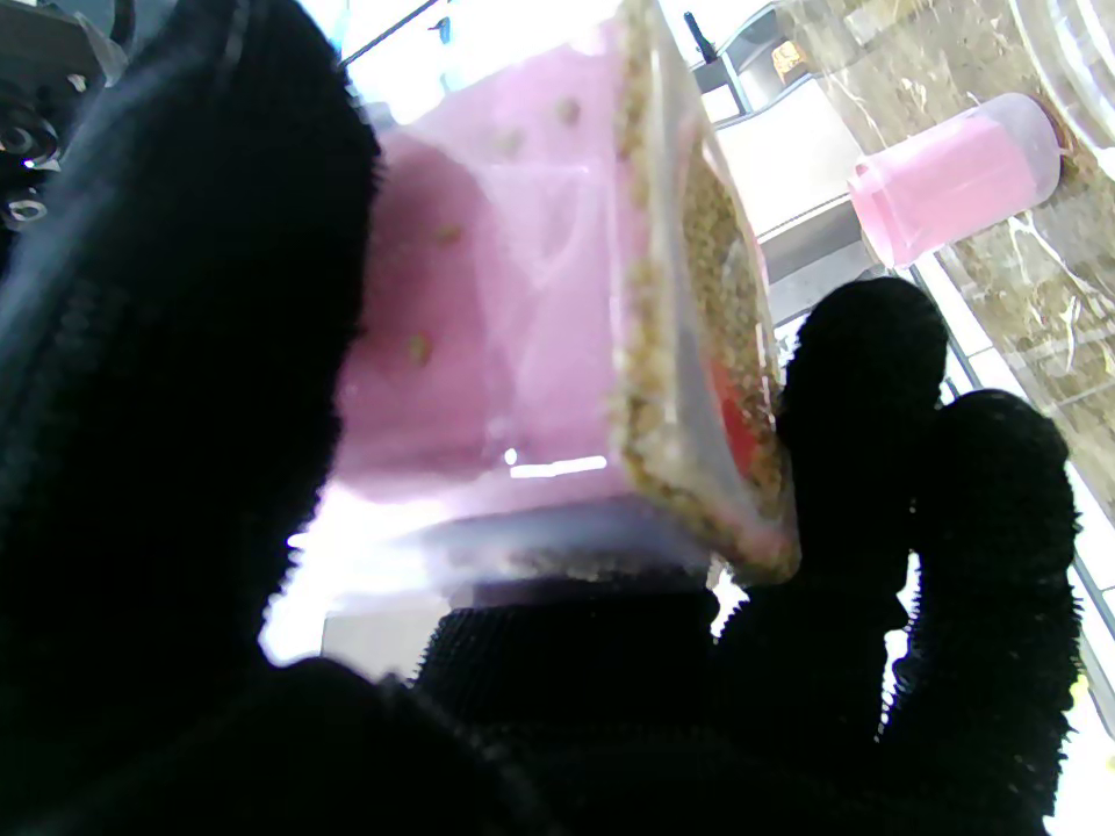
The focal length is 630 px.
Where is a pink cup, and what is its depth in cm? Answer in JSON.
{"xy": [970, 172], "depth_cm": 31.3}
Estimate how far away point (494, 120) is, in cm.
7.8
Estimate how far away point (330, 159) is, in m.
0.067
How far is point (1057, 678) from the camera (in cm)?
9.2
